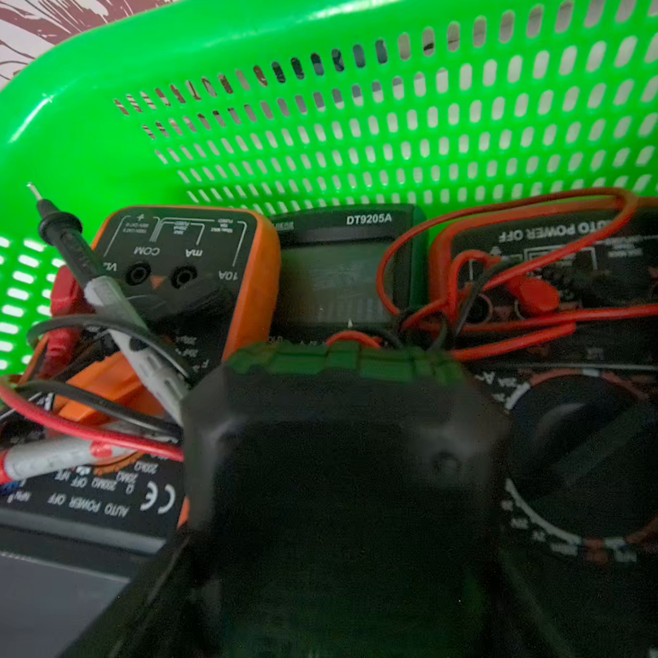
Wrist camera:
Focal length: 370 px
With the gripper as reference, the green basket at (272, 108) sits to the left.
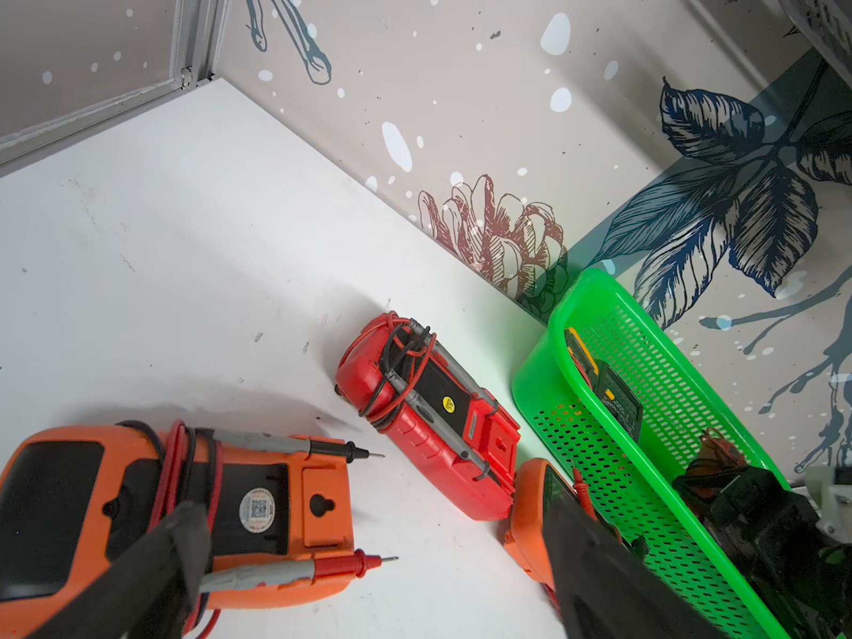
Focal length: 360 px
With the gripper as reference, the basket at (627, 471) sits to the right.
